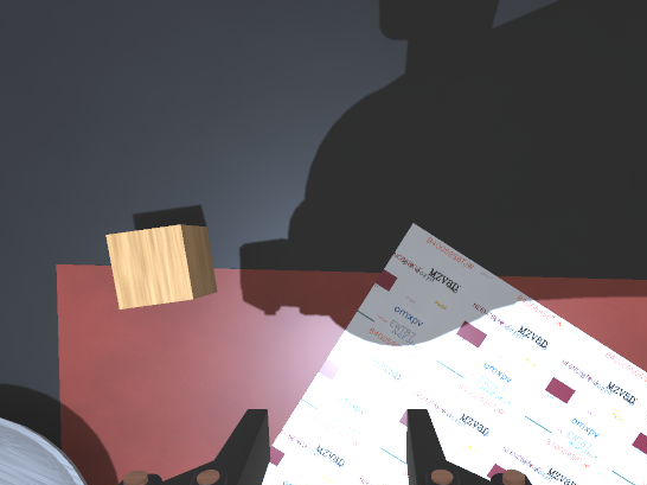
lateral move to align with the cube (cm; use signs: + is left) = 8.1
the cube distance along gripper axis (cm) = 8.5
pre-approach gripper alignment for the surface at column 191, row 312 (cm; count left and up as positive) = [8.1, 0.0]
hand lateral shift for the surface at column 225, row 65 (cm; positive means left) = 6.0
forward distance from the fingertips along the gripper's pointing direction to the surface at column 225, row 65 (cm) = 13.3
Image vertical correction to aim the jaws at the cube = up
